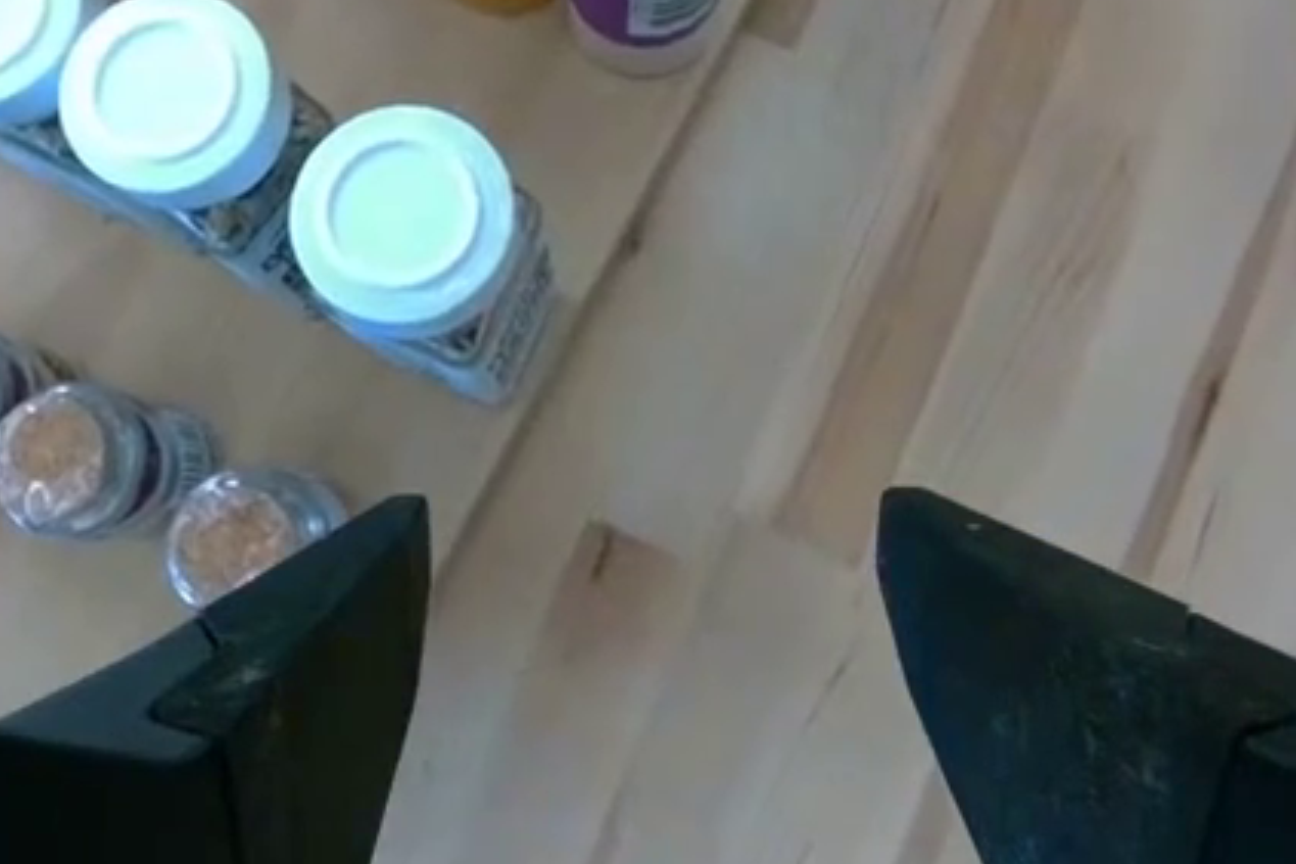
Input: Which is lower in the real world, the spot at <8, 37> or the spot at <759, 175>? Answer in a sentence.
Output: It's the spot at <759, 175>.
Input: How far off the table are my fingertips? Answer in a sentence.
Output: The tips are 22.9 cm up.
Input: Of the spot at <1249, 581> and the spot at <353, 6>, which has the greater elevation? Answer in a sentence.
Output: It's the spot at <353, 6>.
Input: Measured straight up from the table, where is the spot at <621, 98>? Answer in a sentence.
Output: It's 4.5 cm up.
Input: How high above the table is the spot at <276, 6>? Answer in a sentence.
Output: It's 4.5 cm up.
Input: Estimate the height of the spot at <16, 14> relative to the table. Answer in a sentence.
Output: It's 15.3 cm up.
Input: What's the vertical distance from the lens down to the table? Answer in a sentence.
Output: The camera is at 34.0 cm.
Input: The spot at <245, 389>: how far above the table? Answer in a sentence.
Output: Its height is 4.5 cm.
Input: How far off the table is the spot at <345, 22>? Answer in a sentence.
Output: Its height is 4.5 cm.
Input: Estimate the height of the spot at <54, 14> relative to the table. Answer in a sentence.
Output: Its height is 15.2 cm.
